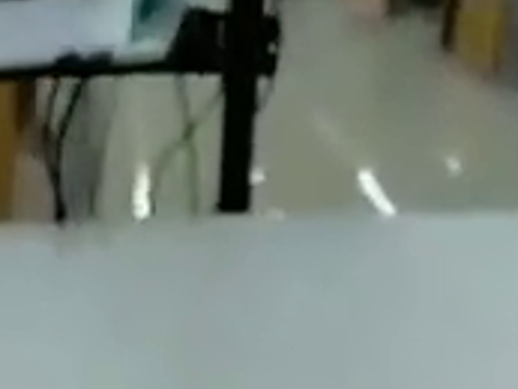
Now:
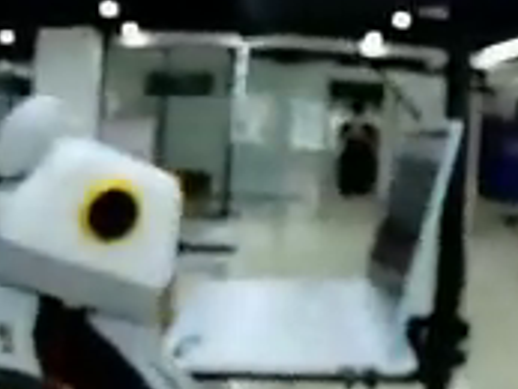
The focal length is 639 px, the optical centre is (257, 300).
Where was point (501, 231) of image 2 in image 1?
[415, 9]
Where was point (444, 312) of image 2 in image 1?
[247, 9]
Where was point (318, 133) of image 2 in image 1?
out of view
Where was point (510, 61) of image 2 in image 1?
out of view
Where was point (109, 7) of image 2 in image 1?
out of view
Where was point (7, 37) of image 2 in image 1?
out of view
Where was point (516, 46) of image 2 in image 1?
out of view
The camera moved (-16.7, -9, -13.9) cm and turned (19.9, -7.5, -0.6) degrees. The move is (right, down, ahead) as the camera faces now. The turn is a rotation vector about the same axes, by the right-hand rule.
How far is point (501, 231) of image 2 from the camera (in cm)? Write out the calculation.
In image 1: (415, 9)
Lens distortion: too large to triangulate
Depth ≈ 527.7 cm
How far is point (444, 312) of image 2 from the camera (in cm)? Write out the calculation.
In image 1: (247, 9)
Lens distortion: too large to triangulate
Depth ≈ 77.8 cm
